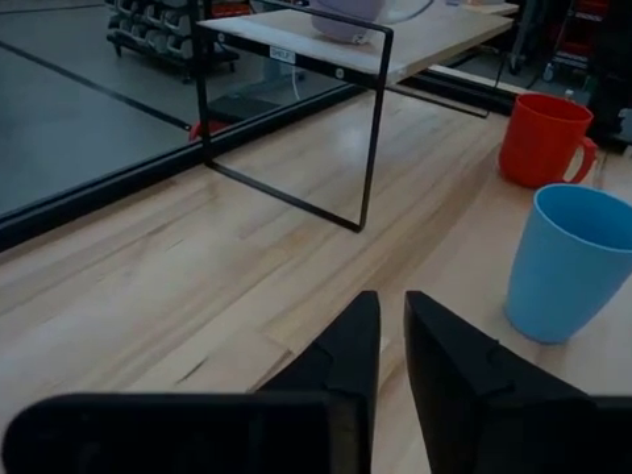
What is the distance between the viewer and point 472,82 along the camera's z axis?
75.5cm

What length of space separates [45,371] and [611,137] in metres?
0.713

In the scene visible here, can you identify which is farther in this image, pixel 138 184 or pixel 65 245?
pixel 138 184

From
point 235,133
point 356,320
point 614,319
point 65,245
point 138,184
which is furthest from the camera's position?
point 235,133

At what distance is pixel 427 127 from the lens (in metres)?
0.619

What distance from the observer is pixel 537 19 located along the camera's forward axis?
3355mm

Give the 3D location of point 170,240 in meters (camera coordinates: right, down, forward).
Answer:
(-0.123, 0.003, 0.378)

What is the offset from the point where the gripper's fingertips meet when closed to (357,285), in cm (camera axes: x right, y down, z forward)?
(1.3, 1.9, 23.4)

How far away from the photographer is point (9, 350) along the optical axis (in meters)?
0.281

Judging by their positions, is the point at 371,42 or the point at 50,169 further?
the point at 50,169

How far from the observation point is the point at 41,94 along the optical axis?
276.1 cm

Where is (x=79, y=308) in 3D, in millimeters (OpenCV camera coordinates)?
(-163, 50, 311)

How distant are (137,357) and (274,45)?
0.262 m

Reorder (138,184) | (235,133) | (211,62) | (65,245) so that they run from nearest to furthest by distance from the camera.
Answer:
(65,245) → (138,184) → (235,133) → (211,62)

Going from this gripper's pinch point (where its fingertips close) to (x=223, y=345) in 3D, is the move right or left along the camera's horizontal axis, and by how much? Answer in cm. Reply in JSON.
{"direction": "left", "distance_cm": 8.2}

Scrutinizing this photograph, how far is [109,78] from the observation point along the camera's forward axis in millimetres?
3061

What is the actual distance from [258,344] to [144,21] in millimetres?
3611

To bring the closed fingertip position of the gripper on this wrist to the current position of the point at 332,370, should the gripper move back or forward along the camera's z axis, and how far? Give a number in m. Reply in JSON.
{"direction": "back", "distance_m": 0.042}

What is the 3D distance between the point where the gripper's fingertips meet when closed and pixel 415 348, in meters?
0.019

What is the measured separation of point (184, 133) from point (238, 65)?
52.39 inches

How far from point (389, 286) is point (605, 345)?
0.169 m

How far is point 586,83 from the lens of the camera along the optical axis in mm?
604

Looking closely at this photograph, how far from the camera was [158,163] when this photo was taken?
451mm

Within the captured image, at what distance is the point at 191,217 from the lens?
1.335ft

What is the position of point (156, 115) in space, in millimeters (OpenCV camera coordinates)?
(-939, -720, 2624)

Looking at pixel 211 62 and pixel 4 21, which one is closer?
pixel 211 62

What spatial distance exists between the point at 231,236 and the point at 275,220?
46mm
